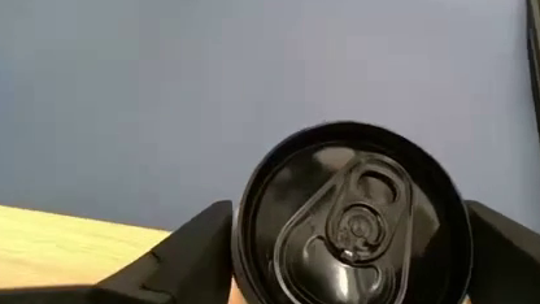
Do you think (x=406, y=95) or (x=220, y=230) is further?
(x=406, y=95)

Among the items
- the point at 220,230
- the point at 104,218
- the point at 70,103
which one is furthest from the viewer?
the point at 70,103

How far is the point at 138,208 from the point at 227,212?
0.21 m

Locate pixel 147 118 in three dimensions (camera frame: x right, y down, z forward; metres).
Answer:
(-0.089, -0.024, 0.319)

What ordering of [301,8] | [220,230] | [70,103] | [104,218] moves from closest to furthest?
[220,230] < [104,218] < [70,103] < [301,8]

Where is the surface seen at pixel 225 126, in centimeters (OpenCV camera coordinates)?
(-3.3, -1.9, 32.0)

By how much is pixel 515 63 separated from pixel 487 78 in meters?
0.04

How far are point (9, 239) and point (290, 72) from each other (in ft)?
0.73

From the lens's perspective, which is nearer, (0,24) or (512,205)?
(512,205)

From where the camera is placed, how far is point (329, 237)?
3.67 inches

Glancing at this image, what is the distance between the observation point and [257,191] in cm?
9.7

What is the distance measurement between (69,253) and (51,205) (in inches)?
2.40

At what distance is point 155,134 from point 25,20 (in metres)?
0.15

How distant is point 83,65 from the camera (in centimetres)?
33.7

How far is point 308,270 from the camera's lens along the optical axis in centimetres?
9.2

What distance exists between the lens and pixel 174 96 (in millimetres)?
329

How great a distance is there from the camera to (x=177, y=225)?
0.927 ft

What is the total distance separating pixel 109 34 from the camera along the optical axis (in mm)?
353

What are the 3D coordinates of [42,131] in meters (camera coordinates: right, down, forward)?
(-0.159, -0.014, 0.310)

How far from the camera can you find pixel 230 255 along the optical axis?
94mm

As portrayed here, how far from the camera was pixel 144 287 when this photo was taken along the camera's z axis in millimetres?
63

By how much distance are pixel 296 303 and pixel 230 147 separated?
0.748 feet

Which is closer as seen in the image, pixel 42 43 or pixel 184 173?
pixel 184 173
